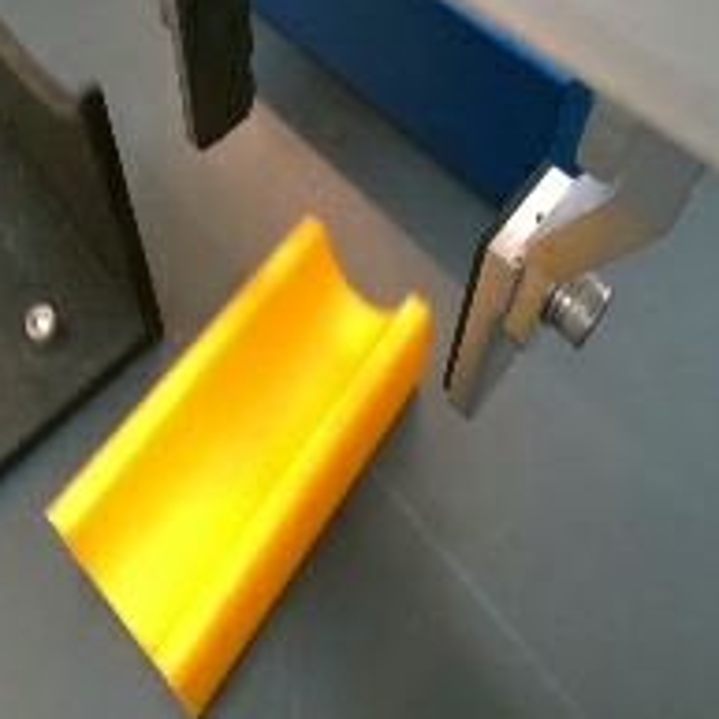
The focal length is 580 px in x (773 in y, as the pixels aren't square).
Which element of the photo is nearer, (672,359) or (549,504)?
(549,504)

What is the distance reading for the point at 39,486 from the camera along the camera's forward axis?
0.17 meters

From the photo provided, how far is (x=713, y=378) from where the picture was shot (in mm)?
199

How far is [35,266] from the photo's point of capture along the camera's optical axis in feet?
0.64

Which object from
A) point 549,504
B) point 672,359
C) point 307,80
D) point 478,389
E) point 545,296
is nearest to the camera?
point 545,296

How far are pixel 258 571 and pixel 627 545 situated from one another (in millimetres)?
105

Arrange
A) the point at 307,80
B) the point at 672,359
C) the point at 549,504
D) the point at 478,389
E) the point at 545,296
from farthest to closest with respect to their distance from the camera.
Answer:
the point at 307,80
the point at 672,359
the point at 549,504
the point at 478,389
the point at 545,296

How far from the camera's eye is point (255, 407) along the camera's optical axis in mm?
167

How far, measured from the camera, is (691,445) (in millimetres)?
187

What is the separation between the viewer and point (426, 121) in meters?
0.23

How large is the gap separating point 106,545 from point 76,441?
0.04 m

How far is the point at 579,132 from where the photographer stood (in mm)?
214

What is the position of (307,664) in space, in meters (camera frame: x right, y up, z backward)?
(-0.014, -0.060, -0.152)

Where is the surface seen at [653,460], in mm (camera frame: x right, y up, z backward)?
(89, -23, -184)

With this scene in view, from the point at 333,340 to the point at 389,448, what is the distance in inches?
1.19

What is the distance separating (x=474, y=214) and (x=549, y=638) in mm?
119

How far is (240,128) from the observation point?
244 millimetres

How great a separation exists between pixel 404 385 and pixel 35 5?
25.4 centimetres

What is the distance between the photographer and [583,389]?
194mm

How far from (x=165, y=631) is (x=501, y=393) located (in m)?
0.12

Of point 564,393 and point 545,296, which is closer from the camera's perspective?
point 545,296

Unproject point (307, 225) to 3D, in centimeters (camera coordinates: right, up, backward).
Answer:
(-1.6, 3.2, -18.1)

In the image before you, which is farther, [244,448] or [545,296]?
[244,448]
